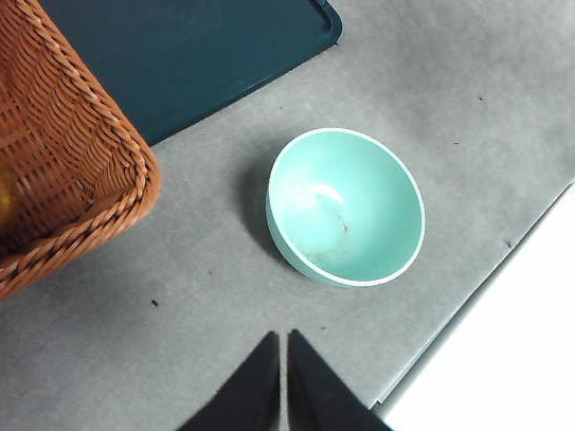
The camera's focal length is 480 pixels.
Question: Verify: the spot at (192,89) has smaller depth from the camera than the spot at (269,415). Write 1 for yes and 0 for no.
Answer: 0

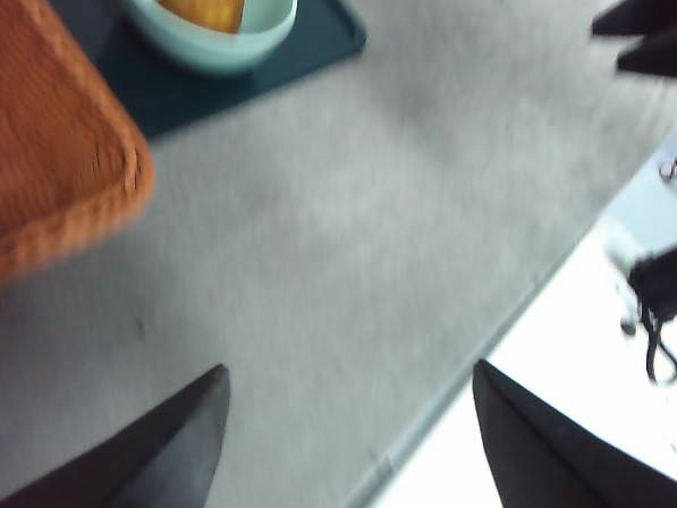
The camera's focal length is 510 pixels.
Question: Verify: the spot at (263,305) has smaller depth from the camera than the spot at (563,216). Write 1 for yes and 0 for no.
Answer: 1

